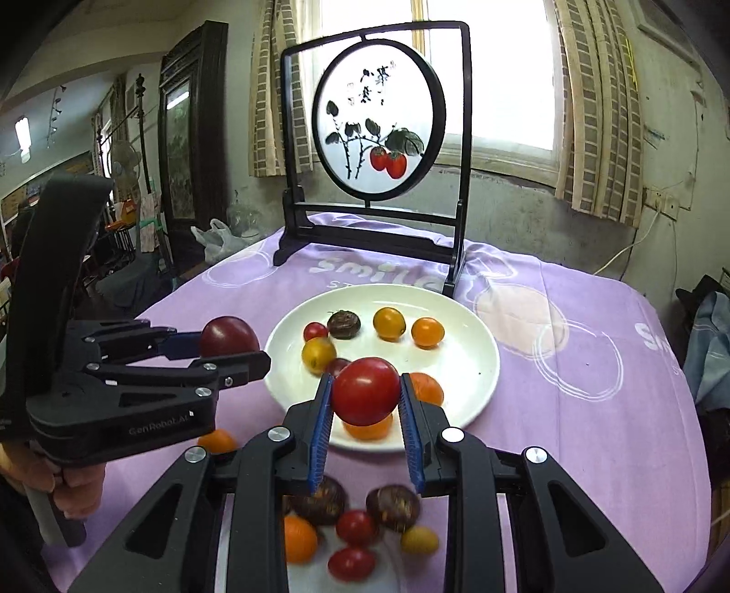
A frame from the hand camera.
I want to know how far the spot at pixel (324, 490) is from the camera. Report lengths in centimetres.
About 17.9 cm
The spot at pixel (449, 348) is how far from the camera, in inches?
About 12.7 in
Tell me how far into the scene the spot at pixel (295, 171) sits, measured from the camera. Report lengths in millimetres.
About 509 mm
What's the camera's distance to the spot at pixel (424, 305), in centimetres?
About 37.6 cm
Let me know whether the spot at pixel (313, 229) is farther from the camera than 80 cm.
No
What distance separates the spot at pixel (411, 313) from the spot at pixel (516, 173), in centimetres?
About 80.9 cm
